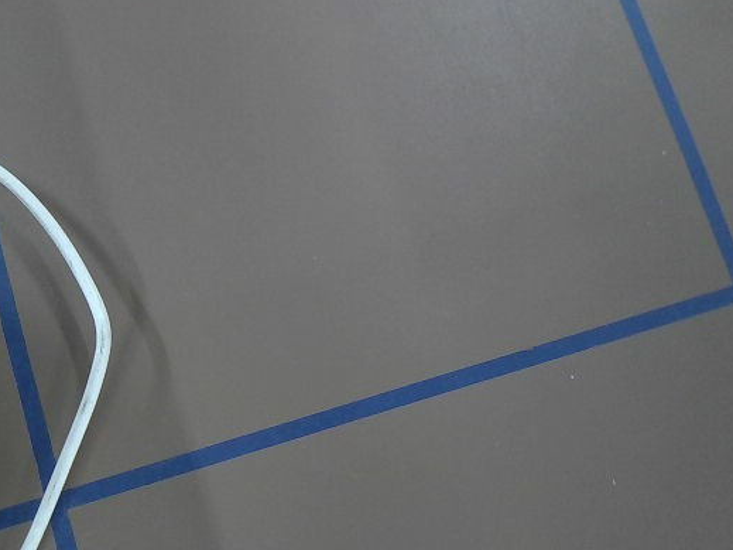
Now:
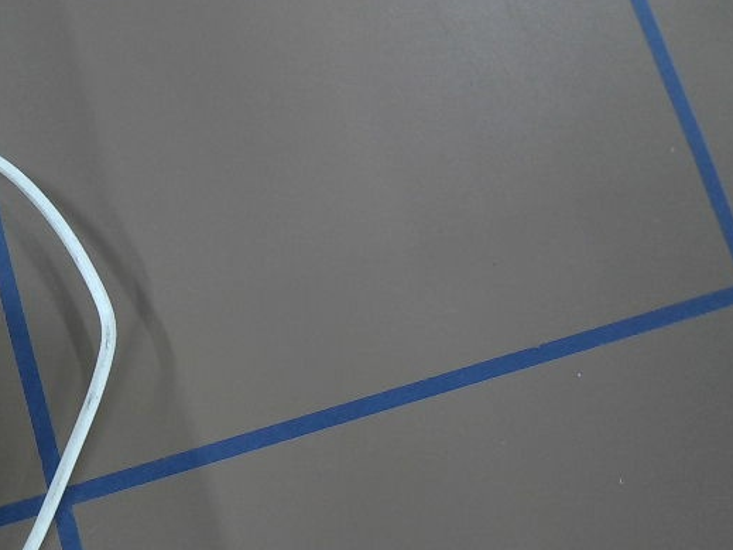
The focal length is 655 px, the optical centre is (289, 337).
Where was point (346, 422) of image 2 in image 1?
[341, 424]
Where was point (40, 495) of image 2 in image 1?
[36, 499]
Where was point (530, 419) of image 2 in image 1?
[523, 421]
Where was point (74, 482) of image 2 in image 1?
[70, 486]
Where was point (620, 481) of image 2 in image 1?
[613, 482]
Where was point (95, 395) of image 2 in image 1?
[89, 400]
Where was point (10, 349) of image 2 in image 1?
[6, 354]
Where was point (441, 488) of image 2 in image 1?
[435, 490]
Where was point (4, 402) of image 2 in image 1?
[0, 406]
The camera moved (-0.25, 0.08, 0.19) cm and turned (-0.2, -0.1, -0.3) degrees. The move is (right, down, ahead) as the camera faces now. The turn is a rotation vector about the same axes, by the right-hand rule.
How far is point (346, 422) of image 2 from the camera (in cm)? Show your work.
Same point in image 1: (341, 424)
Lens distortion: small
Corrected for the turn = (341, 424) rotated by (0.2, 0.1, 0.3) degrees = (342, 422)
Shift in x = 342 - 346 = -4 px, too small to triangulate
Depth by eye ≈ 35.5 cm
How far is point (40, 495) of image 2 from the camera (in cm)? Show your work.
Same point in image 1: (36, 499)
Lens distortion: small
Corrected for the turn = (36, 499) rotated by (0.2, 0.1, 0.3) degrees = (37, 495)
Shift in x = 37 - 40 = -3 px, too small to triangulate
Depth by eye ≈ 34.4 cm
